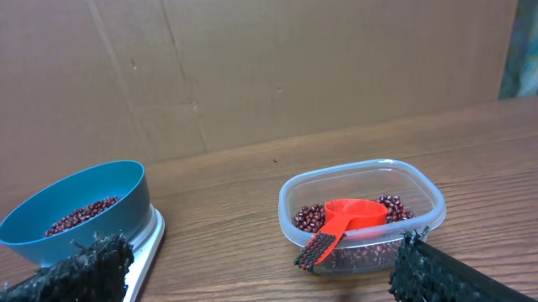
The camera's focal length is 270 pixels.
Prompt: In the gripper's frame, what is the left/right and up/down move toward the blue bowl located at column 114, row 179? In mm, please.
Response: Left by 239 mm, down by 146 mm

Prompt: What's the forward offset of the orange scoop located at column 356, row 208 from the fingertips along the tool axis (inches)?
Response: Around 7.1 in

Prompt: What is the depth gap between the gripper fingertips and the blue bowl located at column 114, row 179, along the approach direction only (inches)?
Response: Around 11.5 in

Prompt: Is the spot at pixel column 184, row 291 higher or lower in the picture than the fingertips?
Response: Lower

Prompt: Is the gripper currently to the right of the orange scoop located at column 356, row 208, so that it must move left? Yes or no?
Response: No

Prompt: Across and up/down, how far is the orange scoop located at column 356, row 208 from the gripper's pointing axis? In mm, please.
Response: Right by 99 mm, down by 117 mm

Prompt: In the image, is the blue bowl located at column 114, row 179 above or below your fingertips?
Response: Above

